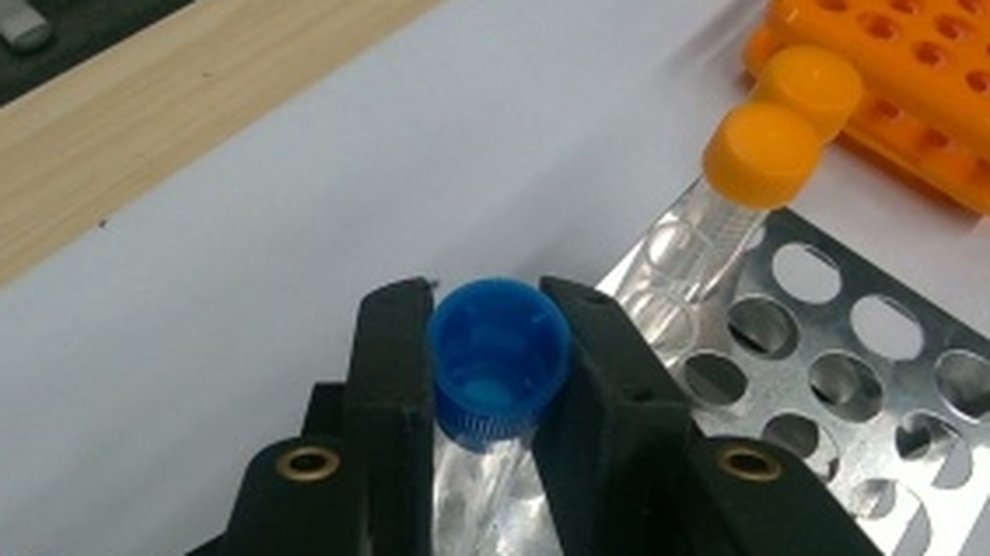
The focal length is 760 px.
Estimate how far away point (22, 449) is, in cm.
24.0
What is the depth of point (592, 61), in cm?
34.2
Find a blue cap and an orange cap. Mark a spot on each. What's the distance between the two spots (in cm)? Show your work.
Blue cap: at (498, 326), depth ≈ 9.7 cm
Orange cap: at (760, 162), depth ≈ 15.2 cm
Difference across the image ≈ 6.6 cm
Depth difference = 15.2 - 9.7 = 5.5 cm
Straight-line distance = sqrt(difference across the image^2 + depth difference^2) = sqrt(6.6^2 + 5.5^2) = 8.6 cm
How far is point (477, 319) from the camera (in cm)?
9.7
